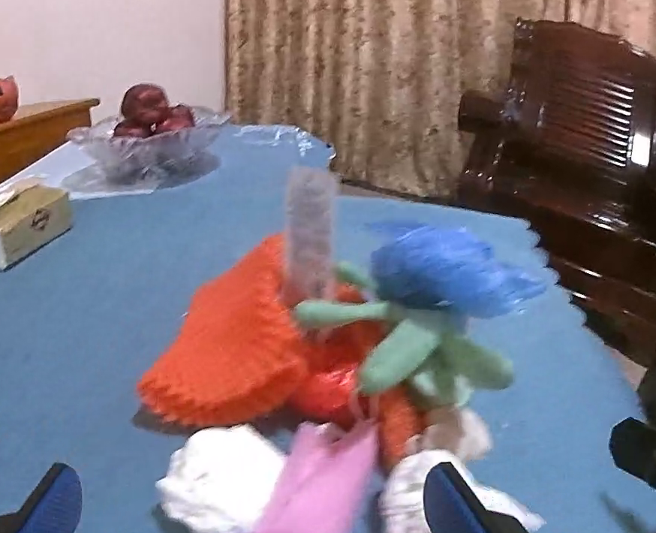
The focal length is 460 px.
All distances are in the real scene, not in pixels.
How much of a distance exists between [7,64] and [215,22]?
4.192 feet

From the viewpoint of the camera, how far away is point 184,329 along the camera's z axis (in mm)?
308

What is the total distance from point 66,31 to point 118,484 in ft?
6.395

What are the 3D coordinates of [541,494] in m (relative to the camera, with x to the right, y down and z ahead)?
(0.128, 0.122, 0.222)

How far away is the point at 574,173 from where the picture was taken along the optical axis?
163.7 centimetres

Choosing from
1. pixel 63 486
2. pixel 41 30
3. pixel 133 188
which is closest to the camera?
pixel 63 486

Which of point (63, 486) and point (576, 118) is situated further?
point (576, 118)

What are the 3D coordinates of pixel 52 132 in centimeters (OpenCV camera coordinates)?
(-82.6, -45.7, 121.9)

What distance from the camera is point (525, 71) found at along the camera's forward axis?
1.643 m

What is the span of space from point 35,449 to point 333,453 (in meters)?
0.176

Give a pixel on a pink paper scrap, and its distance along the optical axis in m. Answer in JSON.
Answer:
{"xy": [318, 516], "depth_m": 0.177}

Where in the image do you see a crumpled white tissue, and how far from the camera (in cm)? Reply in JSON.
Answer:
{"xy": [221, 490], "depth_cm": 17.5}

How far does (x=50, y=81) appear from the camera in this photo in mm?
1520

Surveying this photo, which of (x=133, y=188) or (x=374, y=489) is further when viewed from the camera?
(x=133, y=188)

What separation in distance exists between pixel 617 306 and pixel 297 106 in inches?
72.15

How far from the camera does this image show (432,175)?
2253 millimetres

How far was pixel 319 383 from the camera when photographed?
0.786 ft

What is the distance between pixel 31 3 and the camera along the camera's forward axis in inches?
51.48

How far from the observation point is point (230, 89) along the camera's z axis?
8.295ft

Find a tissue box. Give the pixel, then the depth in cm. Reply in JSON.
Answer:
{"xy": [18, 227], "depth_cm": 41.1}
